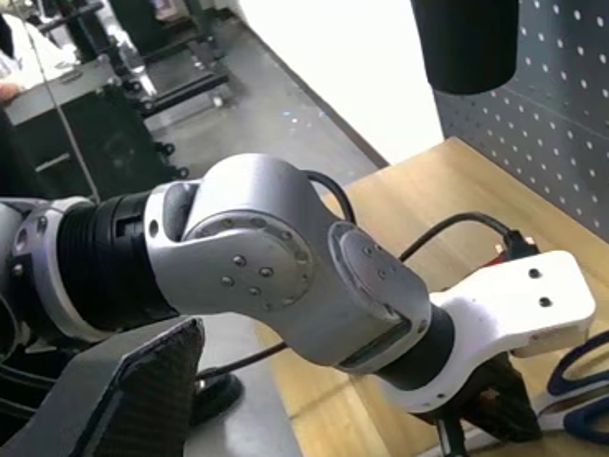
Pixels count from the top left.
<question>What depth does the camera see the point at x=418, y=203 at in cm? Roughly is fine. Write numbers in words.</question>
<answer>Sixty-six centimetres.</answer>
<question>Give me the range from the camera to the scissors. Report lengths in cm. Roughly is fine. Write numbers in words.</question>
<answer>Forty centimetres.</answer>
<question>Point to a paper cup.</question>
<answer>Can't see any paper cup.</answer>
